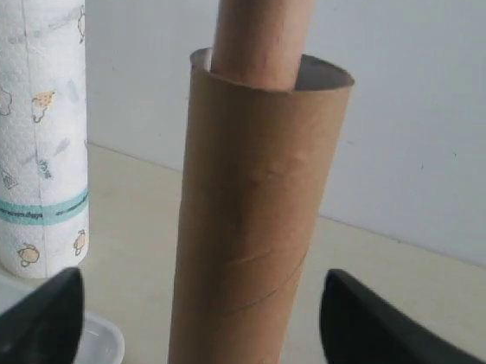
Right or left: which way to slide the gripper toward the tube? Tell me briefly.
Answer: My answer: right.
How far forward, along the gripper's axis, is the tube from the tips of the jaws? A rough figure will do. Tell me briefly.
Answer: 2 centimeters or so.
